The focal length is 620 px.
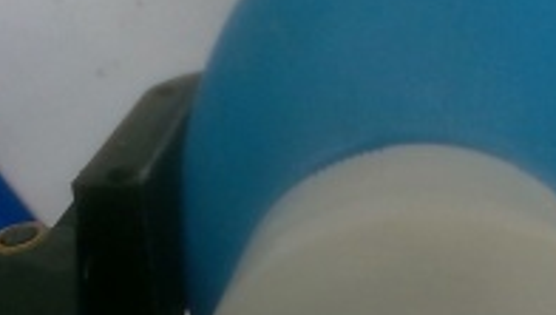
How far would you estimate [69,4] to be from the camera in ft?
0.755

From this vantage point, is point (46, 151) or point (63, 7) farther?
point (46, 151)

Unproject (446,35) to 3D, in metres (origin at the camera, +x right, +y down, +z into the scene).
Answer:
(0.021, -0.015, 0.076)

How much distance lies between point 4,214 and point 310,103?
0.207 meters

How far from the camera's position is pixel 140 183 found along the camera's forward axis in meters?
0.078

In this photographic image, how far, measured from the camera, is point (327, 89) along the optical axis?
76 millimetres

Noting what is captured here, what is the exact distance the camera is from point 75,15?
231mm

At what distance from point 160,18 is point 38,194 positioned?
9.2cm

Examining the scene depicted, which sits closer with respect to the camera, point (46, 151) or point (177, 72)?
point (177, 72)

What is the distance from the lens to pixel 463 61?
0.245 ft

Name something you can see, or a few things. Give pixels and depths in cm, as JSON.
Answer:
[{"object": "blue bottle", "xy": [421, 97], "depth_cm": 7.3}]

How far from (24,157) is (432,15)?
21.7cm

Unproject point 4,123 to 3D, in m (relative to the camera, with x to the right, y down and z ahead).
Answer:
(-0.108, -0.014, 0.252)

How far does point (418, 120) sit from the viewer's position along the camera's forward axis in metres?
0.072

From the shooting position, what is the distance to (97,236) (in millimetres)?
80

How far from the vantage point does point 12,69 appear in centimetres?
24.3

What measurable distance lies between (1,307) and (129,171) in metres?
0.021
